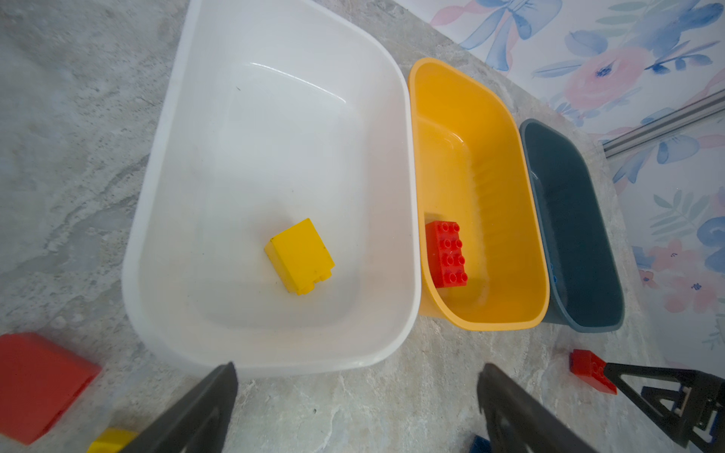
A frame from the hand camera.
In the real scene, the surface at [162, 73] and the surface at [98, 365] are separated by 19.3 centimeters, point to point.
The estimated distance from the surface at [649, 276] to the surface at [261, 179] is 84.4 centimeters.
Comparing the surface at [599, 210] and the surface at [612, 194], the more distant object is the surface at [612, 194].
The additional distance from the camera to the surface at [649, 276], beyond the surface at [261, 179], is 36.9 centimeters.
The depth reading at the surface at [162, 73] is 19.7 centimeters.
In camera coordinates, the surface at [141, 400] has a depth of 14.8 centimeters.
